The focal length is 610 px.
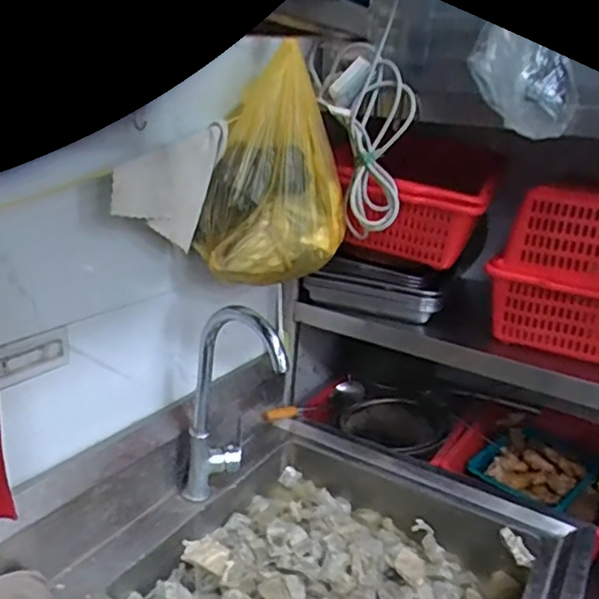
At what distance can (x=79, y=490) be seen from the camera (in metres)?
0.911

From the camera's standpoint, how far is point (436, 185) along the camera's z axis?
1.127m

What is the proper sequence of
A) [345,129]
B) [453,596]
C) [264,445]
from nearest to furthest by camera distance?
[453,596] → [345,129] → [264,445]

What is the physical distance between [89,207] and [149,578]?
59.5 centimetres

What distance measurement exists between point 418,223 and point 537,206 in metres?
0.212

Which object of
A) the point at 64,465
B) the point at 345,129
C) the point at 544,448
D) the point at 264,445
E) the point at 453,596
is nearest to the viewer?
the point at 64,465

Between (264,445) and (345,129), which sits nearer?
(345,129)

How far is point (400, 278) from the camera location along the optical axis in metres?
1.235

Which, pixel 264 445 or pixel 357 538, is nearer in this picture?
pixel 357 538

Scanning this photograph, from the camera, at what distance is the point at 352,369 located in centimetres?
160.4

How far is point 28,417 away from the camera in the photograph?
87.1 cm

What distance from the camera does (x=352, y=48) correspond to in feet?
3.729

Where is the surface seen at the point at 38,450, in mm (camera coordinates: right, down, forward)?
(-375, 217, 885)

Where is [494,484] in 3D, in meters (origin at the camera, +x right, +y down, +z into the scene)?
(0.424, 0.401, 1.333)

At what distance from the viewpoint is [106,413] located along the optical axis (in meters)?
0.957

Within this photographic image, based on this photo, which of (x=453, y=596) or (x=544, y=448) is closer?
(x=453, y=596)

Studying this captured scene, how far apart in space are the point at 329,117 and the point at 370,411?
2.610 feet

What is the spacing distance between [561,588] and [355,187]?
0.738 meters

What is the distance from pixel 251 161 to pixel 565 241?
55.3 centimetres

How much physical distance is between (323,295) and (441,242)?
28.1 cm

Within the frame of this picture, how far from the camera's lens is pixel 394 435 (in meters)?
1.566

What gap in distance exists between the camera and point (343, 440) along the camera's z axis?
1.316m

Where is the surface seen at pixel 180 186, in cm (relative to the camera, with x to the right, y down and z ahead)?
(-17.4, -16.6, 90.2)
